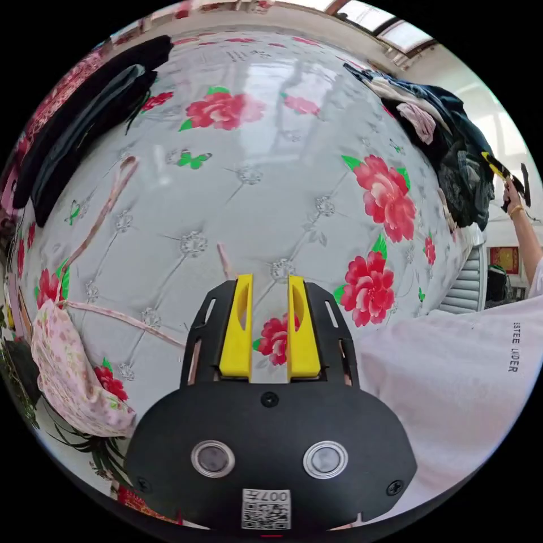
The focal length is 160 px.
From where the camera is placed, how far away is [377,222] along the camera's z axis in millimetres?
313

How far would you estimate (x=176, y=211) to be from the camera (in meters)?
0.224

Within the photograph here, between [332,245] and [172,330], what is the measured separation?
0.322 meters

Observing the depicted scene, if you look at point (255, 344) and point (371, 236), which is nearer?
point (255, 344)

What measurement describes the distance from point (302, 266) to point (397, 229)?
0.985ft

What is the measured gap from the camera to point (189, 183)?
22.7 centimetres

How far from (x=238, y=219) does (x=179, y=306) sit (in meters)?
0.172

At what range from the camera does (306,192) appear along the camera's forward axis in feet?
0.897

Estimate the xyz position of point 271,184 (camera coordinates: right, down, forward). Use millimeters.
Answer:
(-3, -165, 259)

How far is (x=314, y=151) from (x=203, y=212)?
0.878 ft

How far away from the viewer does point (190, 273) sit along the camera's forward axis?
0.757ft

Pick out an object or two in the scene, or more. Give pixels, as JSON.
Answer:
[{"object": "jeans", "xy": [452, 112]}, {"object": "pink floral garment", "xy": [74, 367]}]

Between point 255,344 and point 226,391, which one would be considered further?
point 255,344

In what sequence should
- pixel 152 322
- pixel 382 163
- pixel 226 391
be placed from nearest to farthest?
pixel 226 391 < pixel 152 322 < pixel 382 163

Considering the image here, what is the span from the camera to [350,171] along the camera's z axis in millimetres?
299

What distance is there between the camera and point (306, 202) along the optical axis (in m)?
0.273

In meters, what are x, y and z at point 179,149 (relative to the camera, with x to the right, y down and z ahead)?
(-0.184, -0.246, 0.218)

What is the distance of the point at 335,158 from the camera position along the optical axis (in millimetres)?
290
